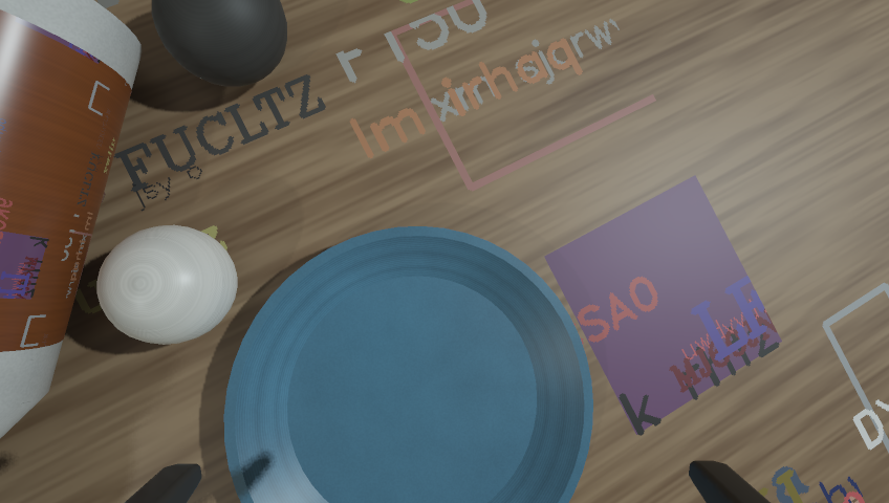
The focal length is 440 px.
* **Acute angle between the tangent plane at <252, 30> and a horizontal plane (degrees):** 51 degrees
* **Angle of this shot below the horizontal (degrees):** 81 degrees
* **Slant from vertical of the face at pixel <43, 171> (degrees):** 25 degrees
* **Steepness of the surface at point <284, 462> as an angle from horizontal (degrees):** 37 degrees
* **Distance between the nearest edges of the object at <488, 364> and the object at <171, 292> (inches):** 0.3 in
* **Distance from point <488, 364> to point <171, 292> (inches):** 4.5 in
